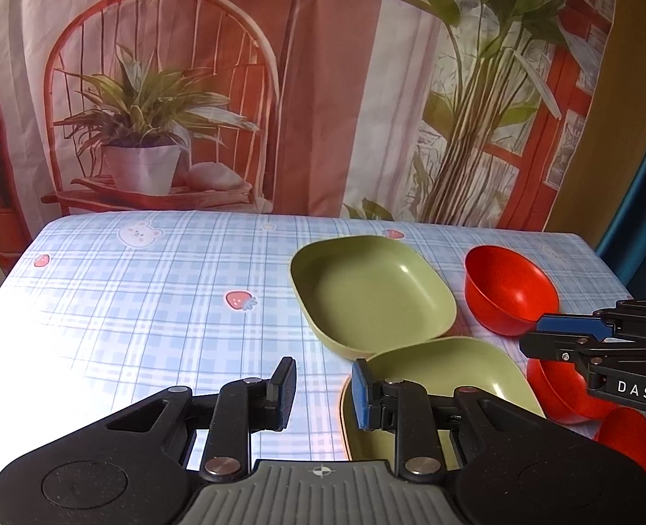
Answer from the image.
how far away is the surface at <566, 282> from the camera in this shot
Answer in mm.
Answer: Roughly 413 millimeters.
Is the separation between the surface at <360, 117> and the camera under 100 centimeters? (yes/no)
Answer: Yes.
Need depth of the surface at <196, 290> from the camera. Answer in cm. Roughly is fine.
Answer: Roughly 32 centimeters.
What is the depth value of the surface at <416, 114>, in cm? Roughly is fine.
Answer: Roughly 46 centimeters.
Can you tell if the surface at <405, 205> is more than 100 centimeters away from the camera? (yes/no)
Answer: No.
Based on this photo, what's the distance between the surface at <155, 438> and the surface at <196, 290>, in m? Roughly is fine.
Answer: Roughly 0.27 meters.
